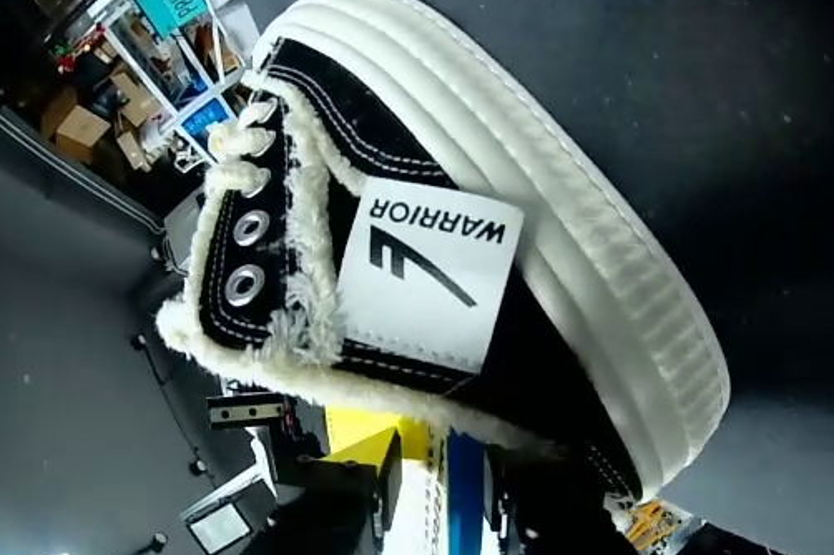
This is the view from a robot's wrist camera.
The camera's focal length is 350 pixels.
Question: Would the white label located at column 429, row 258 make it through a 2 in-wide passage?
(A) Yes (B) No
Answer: A

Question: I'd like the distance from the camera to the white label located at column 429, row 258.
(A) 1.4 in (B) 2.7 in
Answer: B

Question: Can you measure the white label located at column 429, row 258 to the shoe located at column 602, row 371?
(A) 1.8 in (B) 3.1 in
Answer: A

